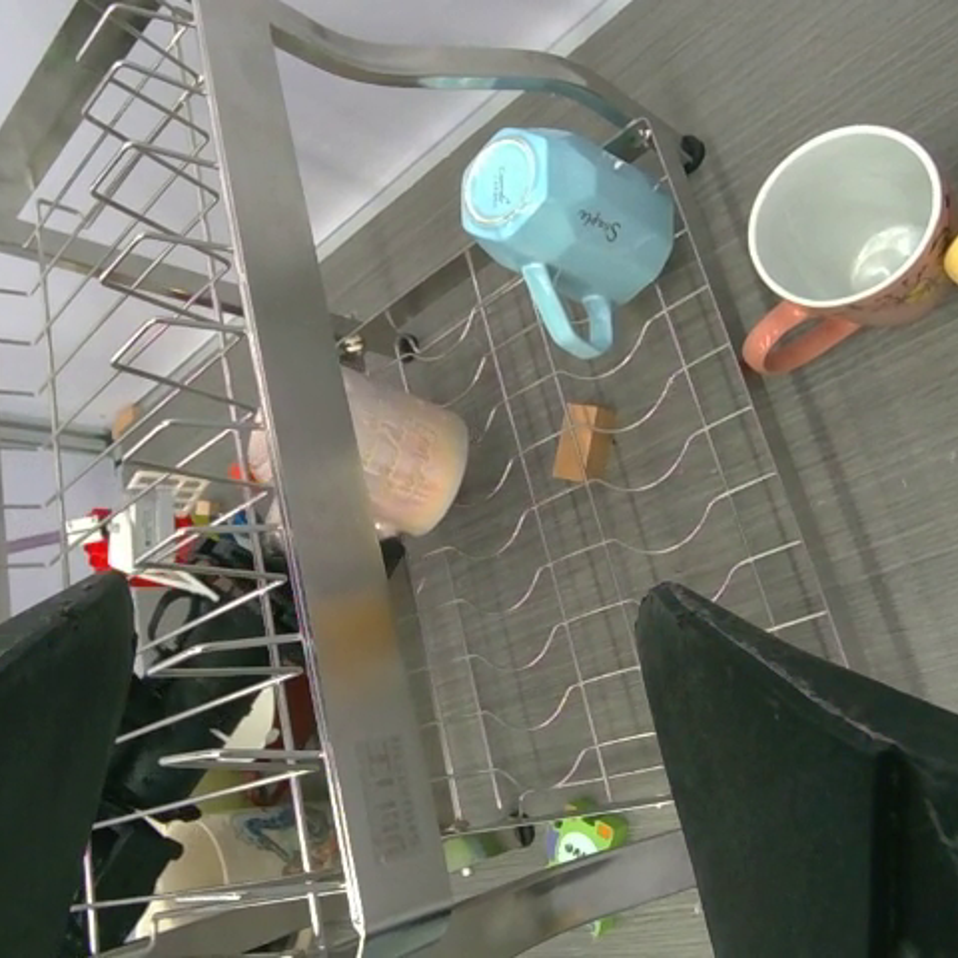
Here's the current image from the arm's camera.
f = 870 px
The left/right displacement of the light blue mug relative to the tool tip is 4 inches right.
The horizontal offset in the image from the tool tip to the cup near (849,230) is 9 inches right.
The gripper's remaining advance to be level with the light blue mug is 12 inches.
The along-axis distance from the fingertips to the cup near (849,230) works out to 12 inches.
